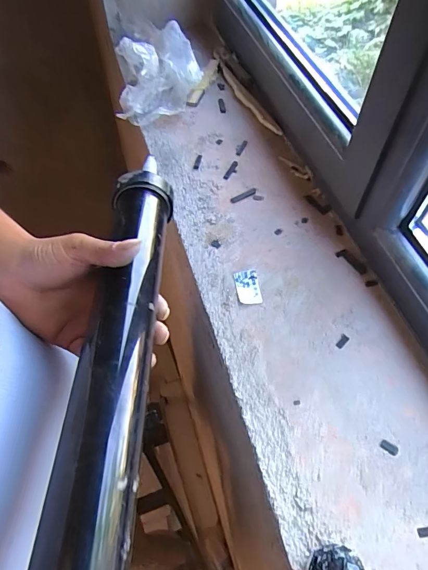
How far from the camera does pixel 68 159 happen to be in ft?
6.38

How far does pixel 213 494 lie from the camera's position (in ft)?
6.99

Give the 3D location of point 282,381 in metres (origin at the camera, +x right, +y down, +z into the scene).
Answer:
(0.080, 0.111, 0.455)

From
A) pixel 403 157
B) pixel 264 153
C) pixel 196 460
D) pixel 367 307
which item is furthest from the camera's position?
pixel 196 460

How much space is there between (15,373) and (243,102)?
66.8 centimetres

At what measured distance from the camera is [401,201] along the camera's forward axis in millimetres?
463

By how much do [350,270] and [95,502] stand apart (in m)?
0.43

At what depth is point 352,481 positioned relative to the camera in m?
0.40

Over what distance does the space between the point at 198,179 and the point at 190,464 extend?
198.1 cm

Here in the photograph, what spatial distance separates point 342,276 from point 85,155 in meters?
1.67

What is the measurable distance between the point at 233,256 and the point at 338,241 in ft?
0.50

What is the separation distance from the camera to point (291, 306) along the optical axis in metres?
0.51

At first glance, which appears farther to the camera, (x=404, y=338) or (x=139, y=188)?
(x=404, y=338)

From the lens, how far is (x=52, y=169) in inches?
80.36

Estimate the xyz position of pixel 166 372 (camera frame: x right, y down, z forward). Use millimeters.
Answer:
(-297, 550, 2492)

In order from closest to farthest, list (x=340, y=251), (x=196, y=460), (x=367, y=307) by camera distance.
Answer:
(x=367, y=307) < (x=340, y=251) < (x=196, y=460)

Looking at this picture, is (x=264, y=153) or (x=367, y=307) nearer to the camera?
(x=367, y=307)

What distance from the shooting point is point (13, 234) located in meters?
0.35

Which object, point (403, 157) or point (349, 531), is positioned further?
point (403, 157)

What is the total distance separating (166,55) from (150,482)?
3.388ft

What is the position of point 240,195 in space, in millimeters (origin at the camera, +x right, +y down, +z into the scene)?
(41, -139, 613)

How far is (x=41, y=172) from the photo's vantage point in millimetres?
2059

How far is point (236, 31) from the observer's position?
2.524ft
